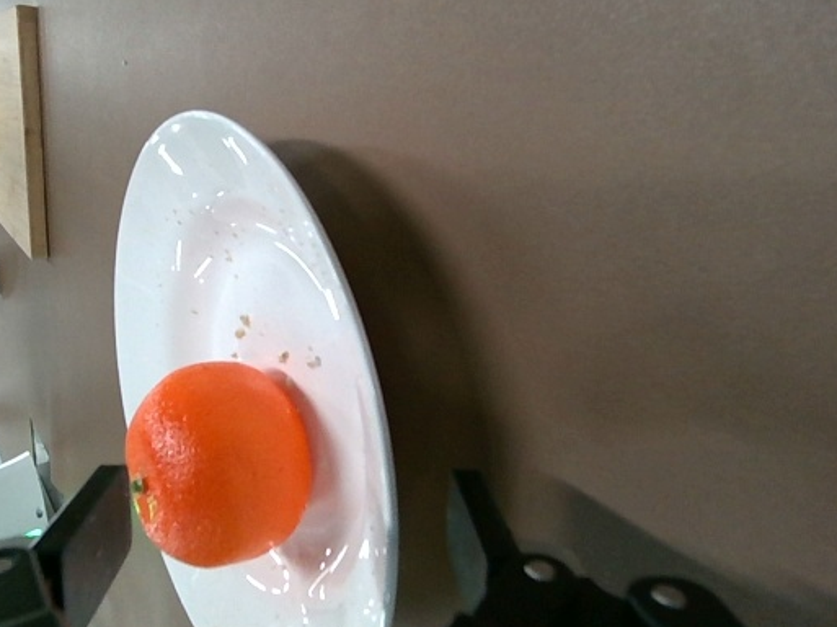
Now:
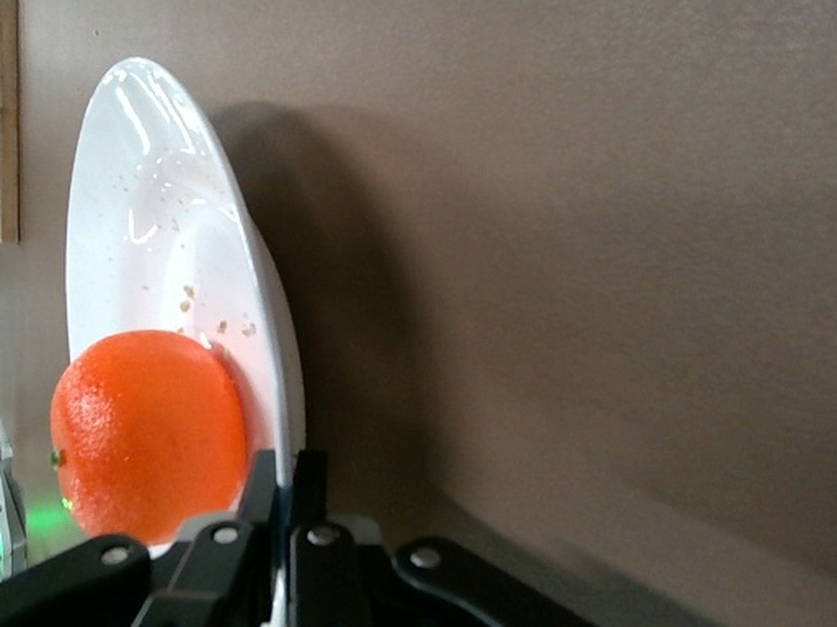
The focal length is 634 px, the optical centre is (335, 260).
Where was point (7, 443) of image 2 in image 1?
[43, 449]
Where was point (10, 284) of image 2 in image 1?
[40, 297]
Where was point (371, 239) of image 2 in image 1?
[419, 275]
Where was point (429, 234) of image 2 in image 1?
[477, 273]
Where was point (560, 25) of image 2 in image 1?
[598, 92]
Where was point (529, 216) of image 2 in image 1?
[573, 263]
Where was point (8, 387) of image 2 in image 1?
[43, 396]
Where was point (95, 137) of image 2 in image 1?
[141, 174]
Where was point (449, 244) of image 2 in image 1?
[496, 284]
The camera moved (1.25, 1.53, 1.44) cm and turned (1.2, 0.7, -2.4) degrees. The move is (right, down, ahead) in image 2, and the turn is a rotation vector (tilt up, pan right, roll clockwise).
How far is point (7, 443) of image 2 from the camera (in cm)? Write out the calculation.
In image 1: (43, 449)
Lens distortion: small
Corrected for the turn = (43, 449) rotated by (-1.2, -0.7, 2.4) degrees = (24, 452)
Shift in x = 24 - 7 = 17 px
Pixels from centre = 24 - 335 = -311 px
Depth = (focal length * move right - pixels from centre * move ahead) / shift = (634 * 1.25 - (-311) * 1.44) / 17 = (792.5 - (-447.84)) / 17 = 1240.34 / 17 = 73.0 cm
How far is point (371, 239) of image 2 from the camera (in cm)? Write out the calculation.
In image 1: (419, 275)
Lens distortion: small
Corrected for the turn = (419, 275) rotated by (-1.2, -0.7, 2.4) degrees = (410, 292)
Shift in y = 292 - 239 = 53 px
Pixels from centre = 292 - 260 = 32 px
Depth = (focal length * move down - pixels from centre * move ahead) / shift = (634 * 1.53 - 32 * 1.44) / 53 = (970.02 - 46.08) / 53 = 923.94 / 53 = 17.4 cm
